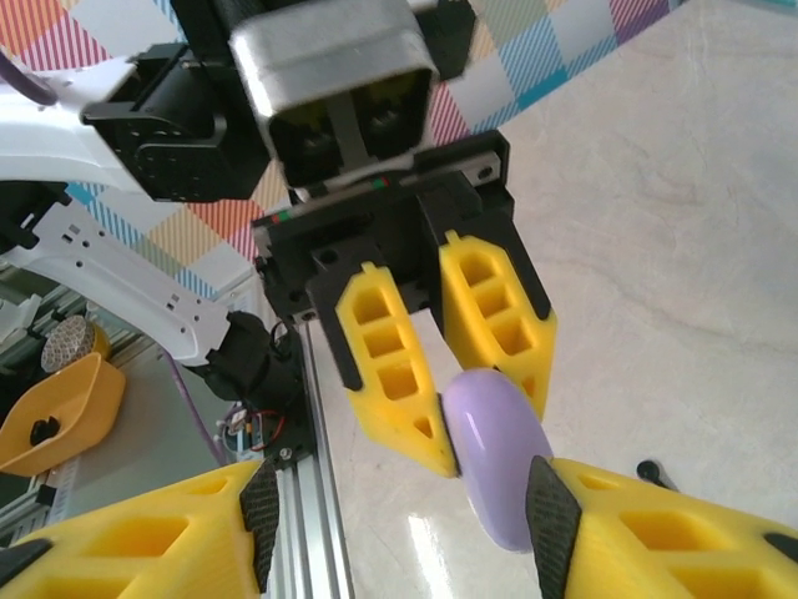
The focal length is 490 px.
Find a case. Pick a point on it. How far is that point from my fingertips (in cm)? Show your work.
Where the fingertips would meet: pixel (400, 486), depth ~ 9.3 cm
Case: pixel (499, 456), depth ~ 11.6 cm
Forward = object depth - fingertip depth = 11.6 - 9.3 = 2.3 cm
Right of the fingertips ~ 2.4 cm
Down from the fingertips ~ 0.2 cm
Total distance = sqrt(forward**2 + right**2 + down**2) = sqrt(2.3**2 + 2.4**2 + 0.2**2) = 3.3 cm
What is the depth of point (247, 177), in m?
0.238
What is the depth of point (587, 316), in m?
0.480
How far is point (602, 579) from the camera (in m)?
0.061
